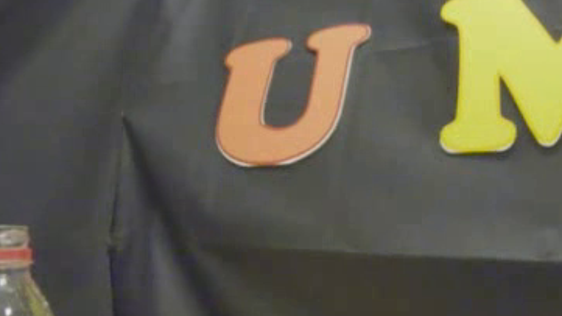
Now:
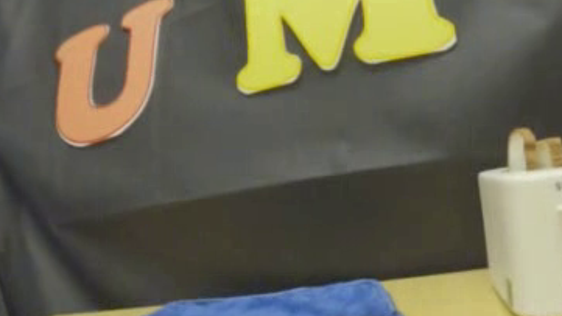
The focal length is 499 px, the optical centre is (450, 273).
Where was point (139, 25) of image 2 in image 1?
[328, 49]
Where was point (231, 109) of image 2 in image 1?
[427, 165]
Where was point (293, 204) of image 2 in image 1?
[486, 280]
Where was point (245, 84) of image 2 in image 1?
[448, 142]
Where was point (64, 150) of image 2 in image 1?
[221, 165]
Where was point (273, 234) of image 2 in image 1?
[455, 307]
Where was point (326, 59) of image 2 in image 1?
[545, 134]
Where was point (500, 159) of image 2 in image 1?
out of view
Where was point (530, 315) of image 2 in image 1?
out of view
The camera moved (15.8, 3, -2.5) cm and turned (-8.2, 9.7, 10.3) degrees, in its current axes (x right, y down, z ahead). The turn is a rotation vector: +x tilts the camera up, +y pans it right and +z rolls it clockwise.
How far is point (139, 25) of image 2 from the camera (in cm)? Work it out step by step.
Match in image 1: (328, 49)
Lens distortion: too large to triangulate
Depth: about 69.0 cm
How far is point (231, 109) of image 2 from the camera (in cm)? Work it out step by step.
Match in image 1: (427, 165)
Lens distortion: too large to triangulate
Depth: about 69.5 cm
